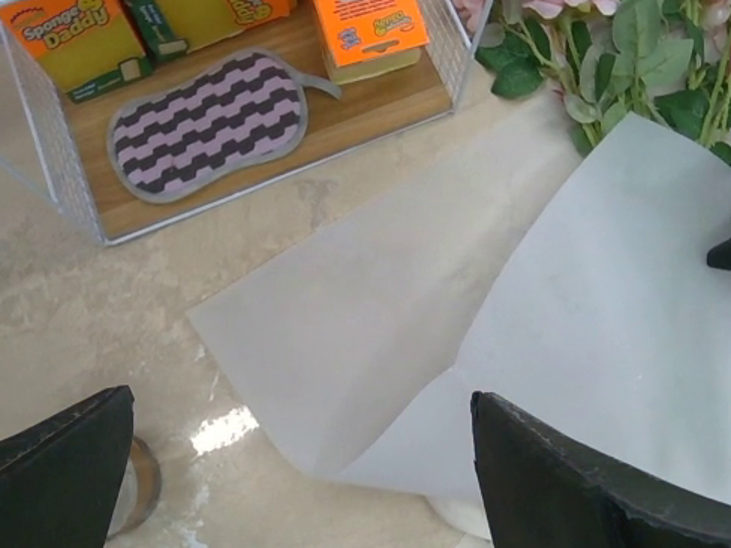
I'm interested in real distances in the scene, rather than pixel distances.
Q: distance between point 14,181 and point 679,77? Roughly 21 inches
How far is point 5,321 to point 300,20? Roughly 13 inches
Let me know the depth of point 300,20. Roughly 19 inches
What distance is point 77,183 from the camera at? Roughly 17 inches
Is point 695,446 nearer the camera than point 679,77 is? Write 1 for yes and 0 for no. 1
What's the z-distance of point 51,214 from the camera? Roughly 18 inches
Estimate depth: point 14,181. Roughly 18 inches
